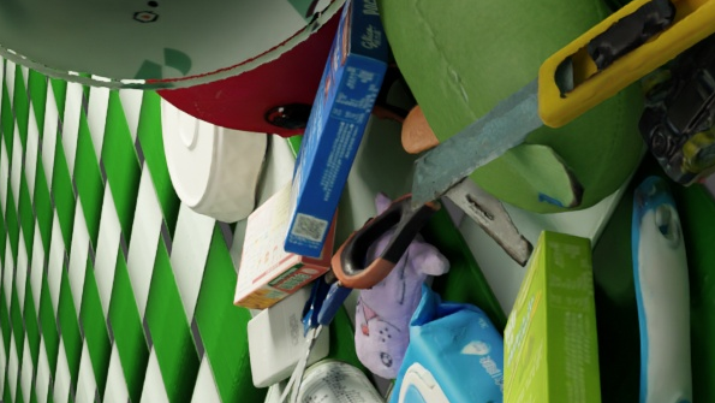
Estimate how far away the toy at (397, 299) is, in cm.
67.4
